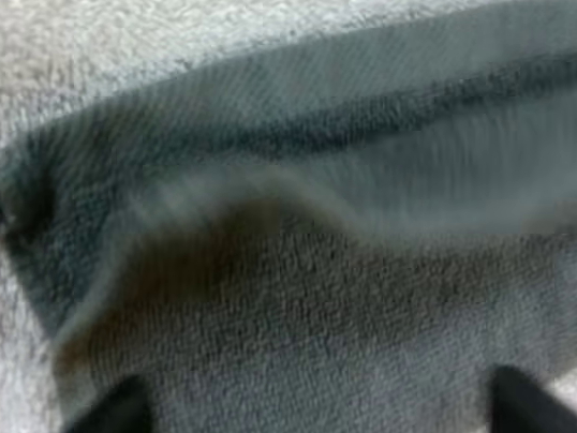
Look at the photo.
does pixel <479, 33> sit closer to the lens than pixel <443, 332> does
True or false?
false
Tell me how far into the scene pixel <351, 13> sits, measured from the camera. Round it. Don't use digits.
six inches
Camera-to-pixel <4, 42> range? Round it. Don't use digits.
five inches
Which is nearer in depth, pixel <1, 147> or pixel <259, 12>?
pixel <1, 147>
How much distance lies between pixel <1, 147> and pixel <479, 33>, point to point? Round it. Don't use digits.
five inches
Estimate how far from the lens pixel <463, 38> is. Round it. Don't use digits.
seven inches
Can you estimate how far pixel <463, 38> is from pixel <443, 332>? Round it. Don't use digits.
three inches
